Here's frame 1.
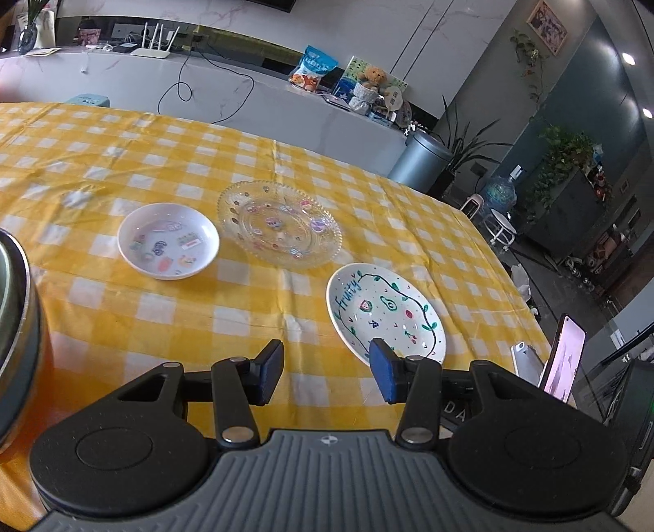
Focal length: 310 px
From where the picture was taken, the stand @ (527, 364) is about 36.4 cm away.
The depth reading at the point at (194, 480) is 4.3 cm.
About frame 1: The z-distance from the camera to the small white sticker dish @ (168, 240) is 25.4 cm.
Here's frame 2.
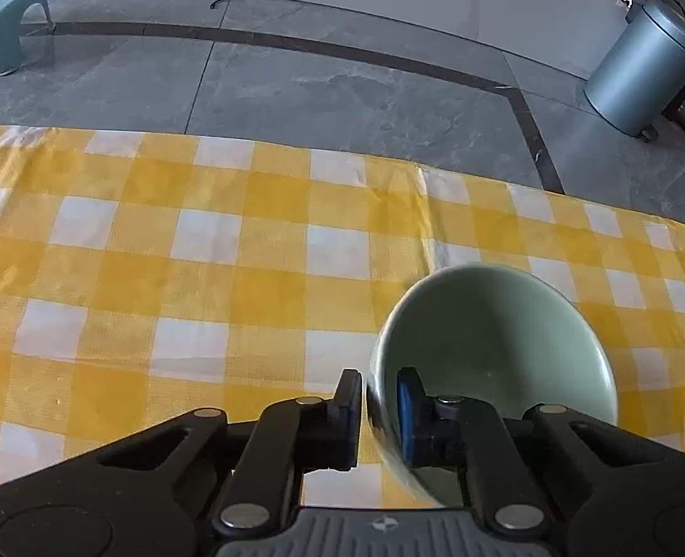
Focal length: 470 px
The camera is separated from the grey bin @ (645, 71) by 101.2 cm.
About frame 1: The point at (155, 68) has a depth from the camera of 101.0 cm.
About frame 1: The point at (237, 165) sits 40.0 cm from the camera.
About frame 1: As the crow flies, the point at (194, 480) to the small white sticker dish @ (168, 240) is 25.3 cm.
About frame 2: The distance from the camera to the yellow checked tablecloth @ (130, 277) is 18.7 cm.
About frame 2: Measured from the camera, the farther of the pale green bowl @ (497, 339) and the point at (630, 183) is the point at (630, 183).
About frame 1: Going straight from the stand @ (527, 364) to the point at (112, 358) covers 48.9 cm.
